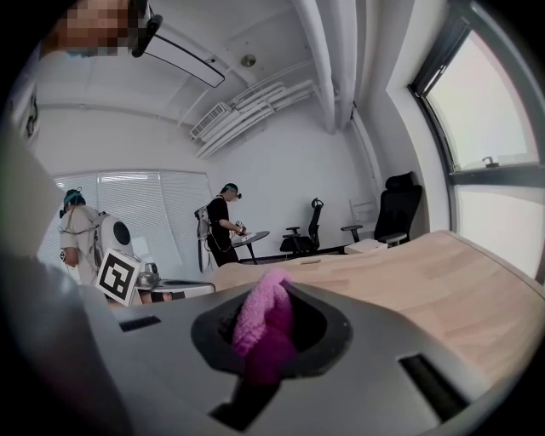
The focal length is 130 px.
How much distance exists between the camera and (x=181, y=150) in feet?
6.910

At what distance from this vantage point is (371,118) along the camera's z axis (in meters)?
1.097

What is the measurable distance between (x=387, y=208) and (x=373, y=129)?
1034mm

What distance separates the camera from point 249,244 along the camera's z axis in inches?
77.25

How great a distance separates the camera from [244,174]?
2499mm

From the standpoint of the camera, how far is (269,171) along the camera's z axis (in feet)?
7.493

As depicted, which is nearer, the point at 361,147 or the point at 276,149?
the point at 361,147

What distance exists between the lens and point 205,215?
1.323 m

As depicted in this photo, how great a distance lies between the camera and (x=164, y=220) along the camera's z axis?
1.738 metres

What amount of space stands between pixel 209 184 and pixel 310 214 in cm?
224.7

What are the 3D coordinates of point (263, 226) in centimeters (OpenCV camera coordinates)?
(-24.5, 17.3, 249.2)

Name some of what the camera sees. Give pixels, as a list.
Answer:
- cloth (265,323)

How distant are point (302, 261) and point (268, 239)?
1893 millimetres

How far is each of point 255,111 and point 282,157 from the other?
920 mm

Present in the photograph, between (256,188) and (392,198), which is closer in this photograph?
(392,198)

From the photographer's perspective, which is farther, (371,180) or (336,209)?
(336,209)

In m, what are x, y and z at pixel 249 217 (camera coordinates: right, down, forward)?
(-0.534, -0.010, 2.588)

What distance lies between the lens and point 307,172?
2.015m
